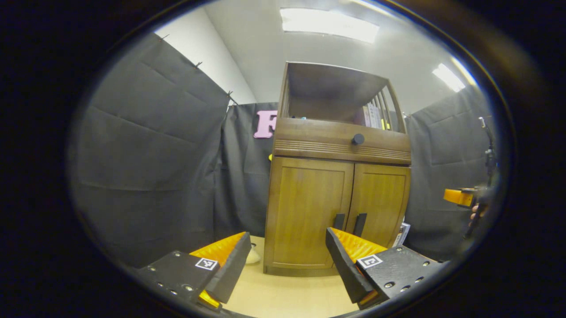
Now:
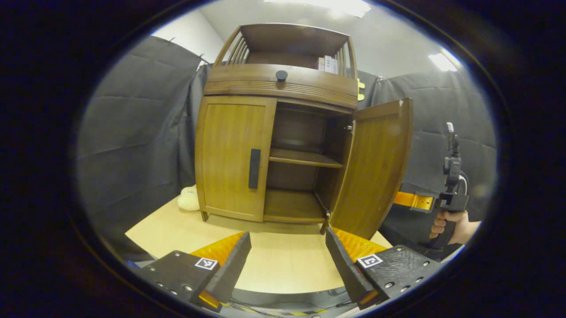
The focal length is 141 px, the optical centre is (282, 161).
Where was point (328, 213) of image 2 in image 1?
hidden
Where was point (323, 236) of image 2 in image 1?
hidden
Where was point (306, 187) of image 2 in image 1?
hidden
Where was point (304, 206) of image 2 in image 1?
hidden
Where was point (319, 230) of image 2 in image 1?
hidden
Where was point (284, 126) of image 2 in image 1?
hidden
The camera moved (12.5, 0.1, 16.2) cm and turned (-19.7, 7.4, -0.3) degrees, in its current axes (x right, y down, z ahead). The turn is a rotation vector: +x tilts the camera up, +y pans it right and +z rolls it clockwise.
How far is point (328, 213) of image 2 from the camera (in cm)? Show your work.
Match in image 1: hidden, so can't triangulate
Estimated depth ~ 55.2 cm
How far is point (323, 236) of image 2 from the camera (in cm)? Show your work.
Match in image 1: hidden, so can't triangulate
Estimated depth ~ 60.6 cm
